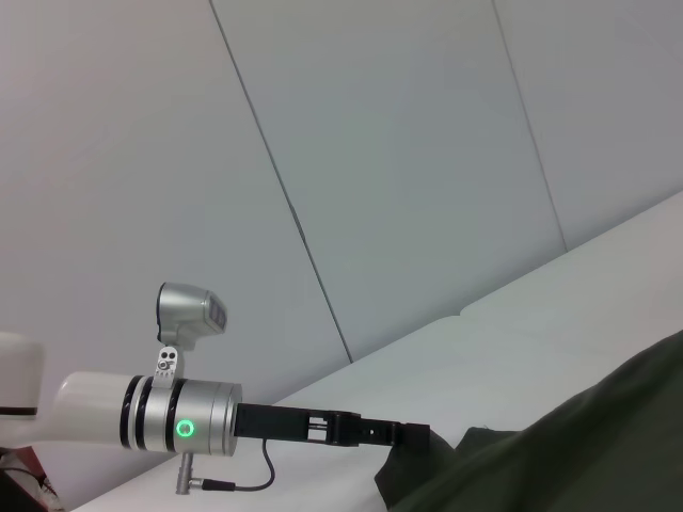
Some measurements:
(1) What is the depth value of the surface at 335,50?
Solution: About 33.2 inches.
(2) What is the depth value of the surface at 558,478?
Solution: About 17.3 inches.
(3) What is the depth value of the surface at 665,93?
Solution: About 40.6 inches.
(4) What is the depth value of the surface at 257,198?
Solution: About 32.8 inches.
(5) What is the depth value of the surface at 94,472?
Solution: About 31.5 inches.
